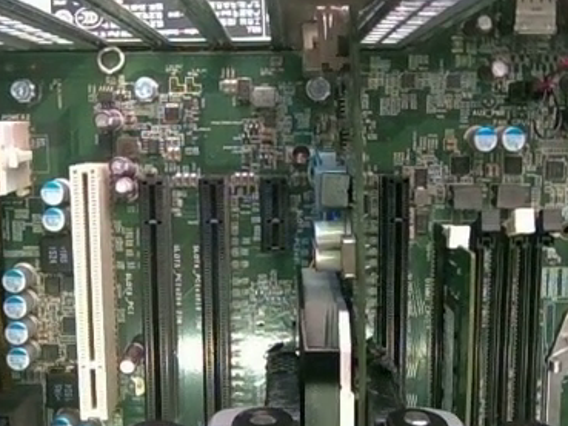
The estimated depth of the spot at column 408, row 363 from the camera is 21.8cm.
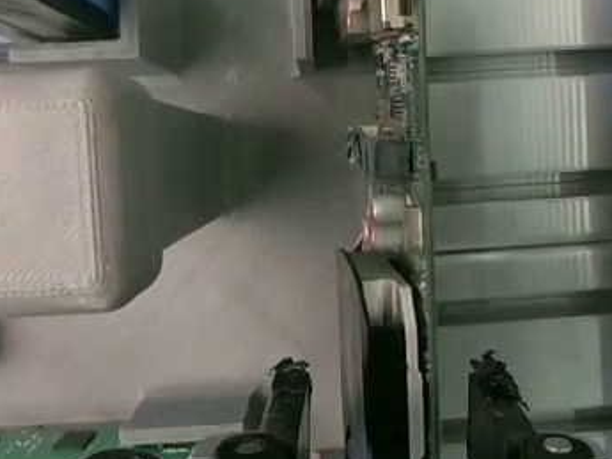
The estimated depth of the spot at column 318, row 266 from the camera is 22.4cm.
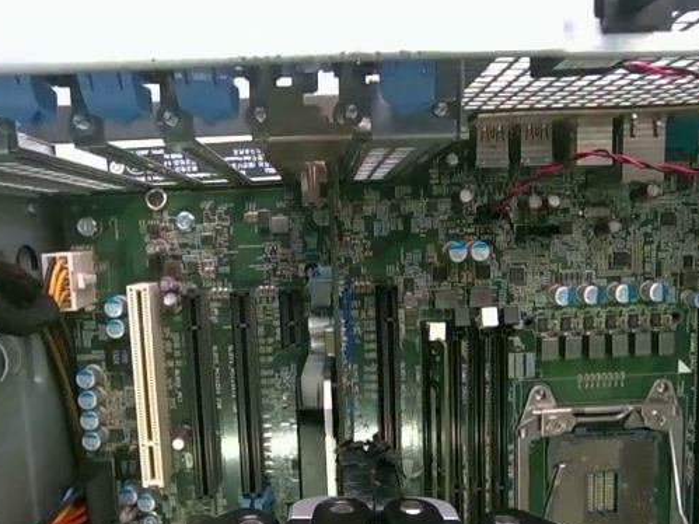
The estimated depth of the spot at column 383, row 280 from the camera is 23.9cm.
